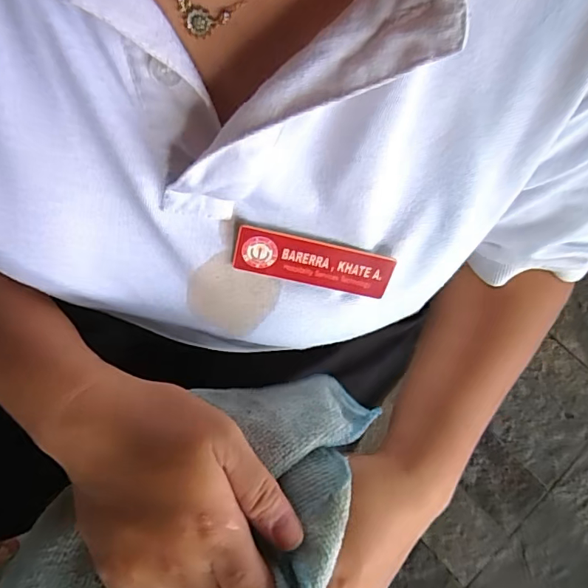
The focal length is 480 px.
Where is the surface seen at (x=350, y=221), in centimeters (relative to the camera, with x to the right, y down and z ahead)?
(2.3, -3.0, 19.8)

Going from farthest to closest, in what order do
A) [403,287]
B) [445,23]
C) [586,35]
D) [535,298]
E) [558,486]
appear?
[558,486] > [535,298] > [403,287] > [586,35] > [445,23]

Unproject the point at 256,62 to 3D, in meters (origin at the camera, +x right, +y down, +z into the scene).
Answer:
(-0.013, -0.081, 0.170)

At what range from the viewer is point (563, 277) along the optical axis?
30.9cm

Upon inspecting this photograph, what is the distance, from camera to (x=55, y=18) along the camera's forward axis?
0.498 feet

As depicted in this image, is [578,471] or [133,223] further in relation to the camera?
[578,471]

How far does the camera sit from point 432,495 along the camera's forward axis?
245 millimetres

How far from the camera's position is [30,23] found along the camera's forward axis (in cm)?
15.4

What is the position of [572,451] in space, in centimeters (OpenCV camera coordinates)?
(44.3, 25.1, 76.8)

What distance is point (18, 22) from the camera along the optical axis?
0.156m

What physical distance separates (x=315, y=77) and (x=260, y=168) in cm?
4.1

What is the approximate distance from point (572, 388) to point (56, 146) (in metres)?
0.869

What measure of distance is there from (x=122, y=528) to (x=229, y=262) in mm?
119

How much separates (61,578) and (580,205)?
0.304 meters

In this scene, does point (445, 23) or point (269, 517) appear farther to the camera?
point (269, 517)

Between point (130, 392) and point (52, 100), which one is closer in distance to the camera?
point (52, 100)

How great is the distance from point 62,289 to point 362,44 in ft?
0.576

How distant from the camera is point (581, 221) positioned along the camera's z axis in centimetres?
25.0

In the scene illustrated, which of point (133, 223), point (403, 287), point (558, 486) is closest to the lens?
point (133, 223)

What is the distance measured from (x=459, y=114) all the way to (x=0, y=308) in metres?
0.220

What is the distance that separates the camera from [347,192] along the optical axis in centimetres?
18.8

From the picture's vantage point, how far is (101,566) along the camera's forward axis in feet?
0.681

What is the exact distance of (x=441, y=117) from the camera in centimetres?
17.9
